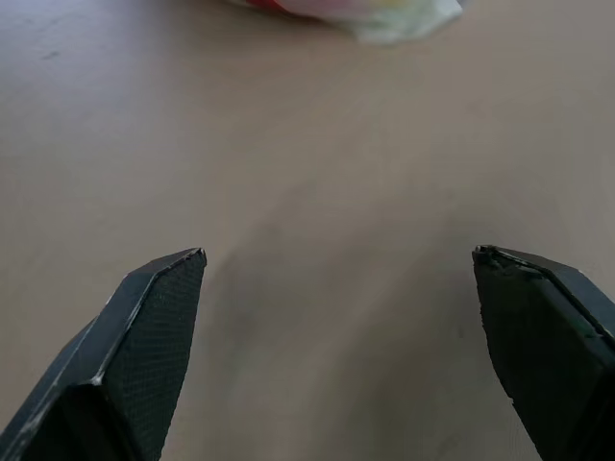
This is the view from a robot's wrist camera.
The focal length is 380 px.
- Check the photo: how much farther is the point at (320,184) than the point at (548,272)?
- Around 61 millimetres
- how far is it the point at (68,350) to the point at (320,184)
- Around 92 millimetres
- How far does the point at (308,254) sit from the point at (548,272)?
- Around 65 millimetres
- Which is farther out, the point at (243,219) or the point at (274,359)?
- The point at (243,219)
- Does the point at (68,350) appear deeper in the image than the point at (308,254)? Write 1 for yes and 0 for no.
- 0
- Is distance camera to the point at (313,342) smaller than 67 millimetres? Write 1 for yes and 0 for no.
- 0
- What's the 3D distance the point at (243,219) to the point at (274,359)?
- Around 49 millimetres
